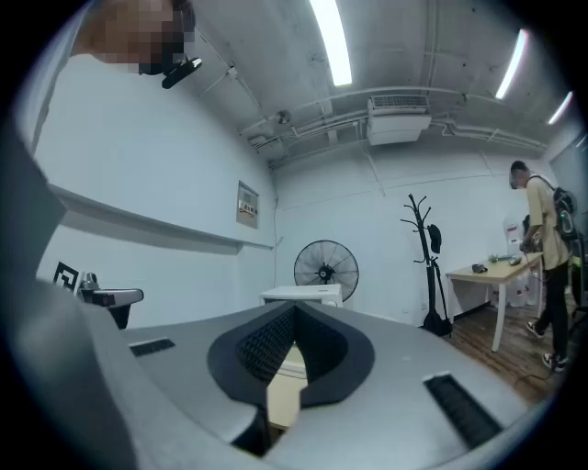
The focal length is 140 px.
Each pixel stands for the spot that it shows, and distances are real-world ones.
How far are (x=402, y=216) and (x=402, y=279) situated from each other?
888 mm

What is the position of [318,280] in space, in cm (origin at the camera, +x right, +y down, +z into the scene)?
(28.8, 60.3, 160.6)

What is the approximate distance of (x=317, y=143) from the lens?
2305 millimetres

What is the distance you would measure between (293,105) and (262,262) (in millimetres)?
2333

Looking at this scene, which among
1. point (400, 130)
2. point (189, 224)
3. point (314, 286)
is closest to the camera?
point (314, 286)

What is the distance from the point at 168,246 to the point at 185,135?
102.0 centimetres

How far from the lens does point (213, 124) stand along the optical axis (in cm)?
127.6

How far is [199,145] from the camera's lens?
3.630ft

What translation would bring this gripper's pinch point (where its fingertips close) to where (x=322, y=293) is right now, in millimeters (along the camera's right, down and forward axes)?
(140, 250, 521)

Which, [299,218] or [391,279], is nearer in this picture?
[391,279]

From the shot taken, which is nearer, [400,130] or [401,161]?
[400,130]

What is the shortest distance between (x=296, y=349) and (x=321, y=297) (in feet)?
0.936

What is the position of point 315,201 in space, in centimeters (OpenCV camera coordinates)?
(34.6, -48.1, 223.1)

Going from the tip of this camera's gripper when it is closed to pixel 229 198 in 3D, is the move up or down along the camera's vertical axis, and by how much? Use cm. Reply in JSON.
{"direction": "up", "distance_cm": 41.4}

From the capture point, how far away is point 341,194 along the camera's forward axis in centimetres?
209.2

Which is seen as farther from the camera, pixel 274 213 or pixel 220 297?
pixel 274 213

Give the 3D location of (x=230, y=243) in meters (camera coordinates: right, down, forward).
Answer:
(-0.779, 0.158, 1.583)

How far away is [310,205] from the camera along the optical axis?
2258 mm

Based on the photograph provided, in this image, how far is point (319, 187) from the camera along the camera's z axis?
2.251 m

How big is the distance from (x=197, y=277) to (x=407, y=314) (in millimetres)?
2575

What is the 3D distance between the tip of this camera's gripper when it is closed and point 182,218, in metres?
1.198

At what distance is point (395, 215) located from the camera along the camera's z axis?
173.0 centimetres

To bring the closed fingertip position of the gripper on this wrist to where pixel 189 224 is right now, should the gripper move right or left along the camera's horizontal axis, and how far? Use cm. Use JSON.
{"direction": "left", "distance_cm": 84.5}

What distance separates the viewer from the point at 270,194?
2.422 meters

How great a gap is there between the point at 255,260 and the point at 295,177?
1615 mm

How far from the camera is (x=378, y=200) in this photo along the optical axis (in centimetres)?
186.1

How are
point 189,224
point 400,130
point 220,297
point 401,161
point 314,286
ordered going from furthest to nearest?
point 401,161, point 400,130, point 220,297, point 189,224, point 314,286
